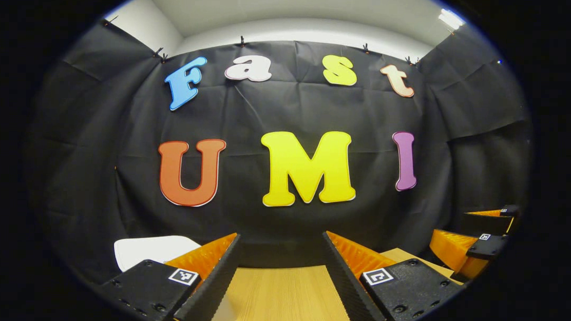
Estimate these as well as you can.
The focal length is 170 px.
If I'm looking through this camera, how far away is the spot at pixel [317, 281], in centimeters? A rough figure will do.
46 centimeters
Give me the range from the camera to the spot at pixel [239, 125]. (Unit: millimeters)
623 millimeters
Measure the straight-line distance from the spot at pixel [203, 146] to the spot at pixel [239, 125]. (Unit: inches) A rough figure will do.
7 inches
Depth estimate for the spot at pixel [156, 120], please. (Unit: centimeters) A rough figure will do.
60 centimeters
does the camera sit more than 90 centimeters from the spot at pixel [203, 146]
no
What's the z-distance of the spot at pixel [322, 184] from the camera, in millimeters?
588 millimeters
